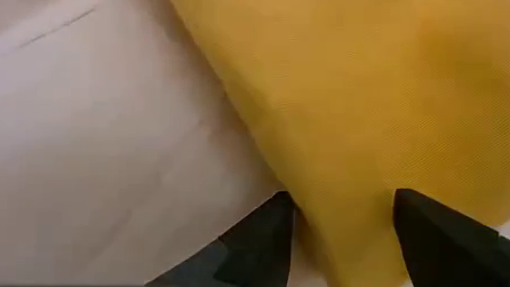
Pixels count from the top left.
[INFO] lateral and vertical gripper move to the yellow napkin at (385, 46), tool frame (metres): right 0.016 / up 0.042
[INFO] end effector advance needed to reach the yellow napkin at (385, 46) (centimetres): 3.6
